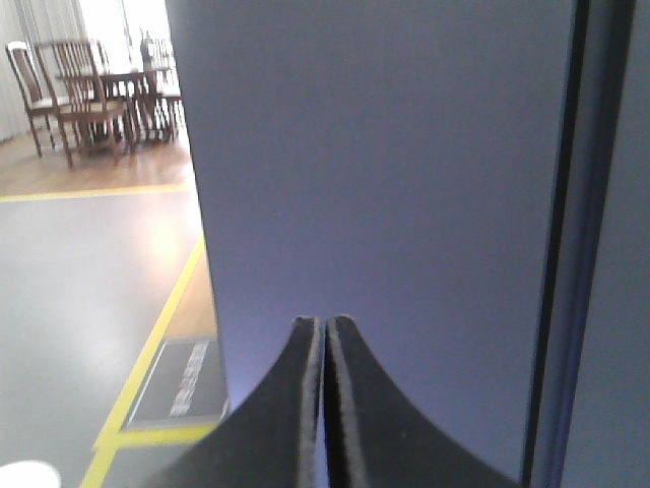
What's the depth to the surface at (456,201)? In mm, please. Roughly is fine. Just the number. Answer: 550
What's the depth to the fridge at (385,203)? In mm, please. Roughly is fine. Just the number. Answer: 547
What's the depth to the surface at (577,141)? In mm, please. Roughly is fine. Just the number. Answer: 528
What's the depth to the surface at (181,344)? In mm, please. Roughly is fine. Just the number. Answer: 1885
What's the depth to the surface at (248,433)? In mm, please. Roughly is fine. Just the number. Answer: 71
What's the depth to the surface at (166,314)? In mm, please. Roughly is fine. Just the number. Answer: 2092
